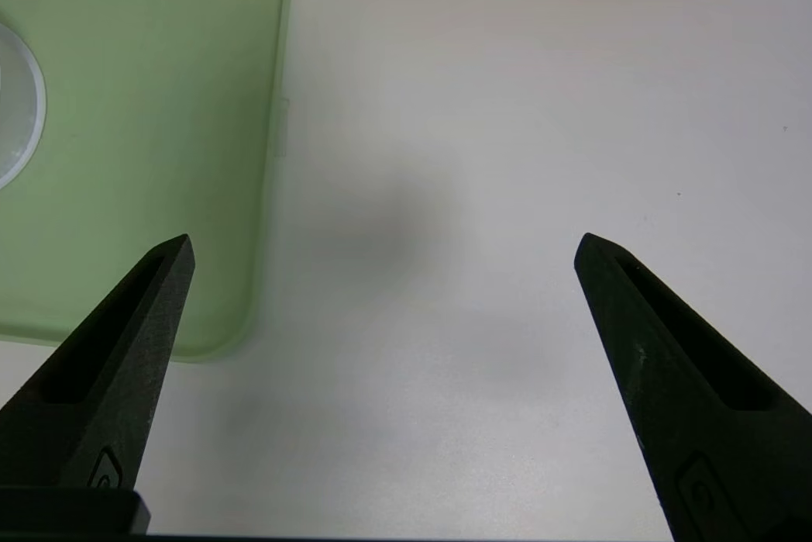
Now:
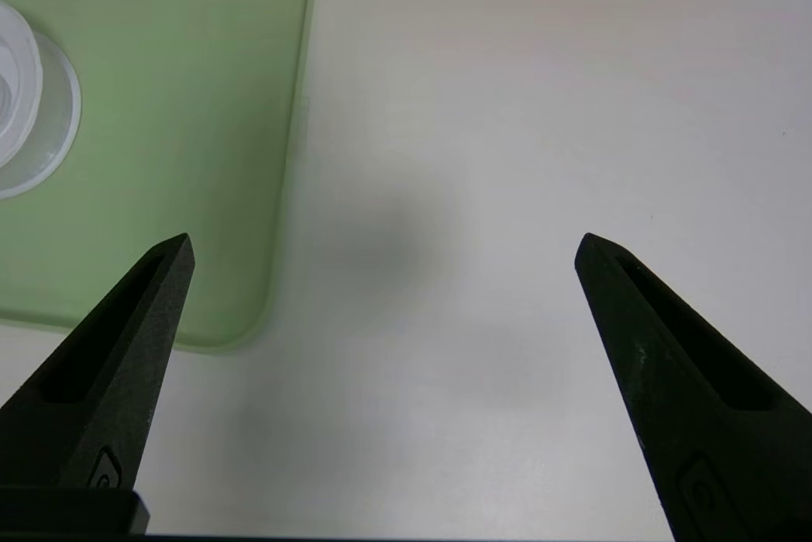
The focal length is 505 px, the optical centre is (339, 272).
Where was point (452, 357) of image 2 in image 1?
[447, 358]
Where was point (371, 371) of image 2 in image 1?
[363, 374]
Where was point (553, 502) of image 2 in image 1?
[552, 503]
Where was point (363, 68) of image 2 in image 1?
[347, 55]
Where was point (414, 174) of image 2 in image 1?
[404, 167]
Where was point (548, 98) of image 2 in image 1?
[543, 84]
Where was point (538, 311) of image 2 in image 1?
[535, 308]
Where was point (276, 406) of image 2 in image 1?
[266, 414]
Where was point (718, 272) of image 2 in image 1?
[719, 264]
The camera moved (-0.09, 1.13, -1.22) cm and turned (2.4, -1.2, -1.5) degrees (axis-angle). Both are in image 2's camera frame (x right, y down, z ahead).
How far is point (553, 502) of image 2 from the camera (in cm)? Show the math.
In image 1: (552, 503)
Lens distortion: small
Corrected for the turn = (552, 503) rotated by (-2.4, 1.2, 1.5) degrees = (563, 537)
Parallax in y = 537 − 502 = 35 px
Pixels from centre = 537 − 272 = 265 px
Depth = (focal length × move down − pixels from centre × move ahead) ÷ parallax = (505 × 1.13 − 265 × (-1.22)) ÷ 35 = (570.65 − (-323.3)) ÷ 35 = 893.95 ÷ 35 = 25.5 cm
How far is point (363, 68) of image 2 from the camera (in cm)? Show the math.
In image 1: (347, 55)
Lens distortion: small
Corrected for the turn = (347, 55) rotated by (-2.4, 1.2, 1.5) degrees = (363, 80)
Parallax in y = 80 − 68 = 12 px
Pixels from centre = 80 − 272 = -192 px
Depth = (focal length × move down − pixels from centre × move ahead) ÷ parallax = (505 × 1.13 − (-192) × (-1.22)) ÷ 12 = (570.65 − 234.24) ÷ 12 = 336.41 ÷ 12 = 28.0 cm
